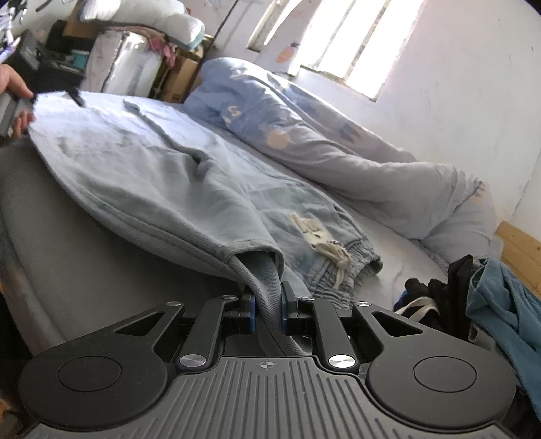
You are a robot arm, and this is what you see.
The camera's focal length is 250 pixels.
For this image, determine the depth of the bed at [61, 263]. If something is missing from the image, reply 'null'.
6.5 in, roughly.
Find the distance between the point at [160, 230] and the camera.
6.1 in.
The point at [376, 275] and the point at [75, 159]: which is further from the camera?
I'd go with the point at [376, 275].
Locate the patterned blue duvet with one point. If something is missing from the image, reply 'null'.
[304, 135]
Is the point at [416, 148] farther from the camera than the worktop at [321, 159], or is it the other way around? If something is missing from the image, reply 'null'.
null
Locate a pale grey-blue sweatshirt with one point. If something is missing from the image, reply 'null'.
[142, 176]
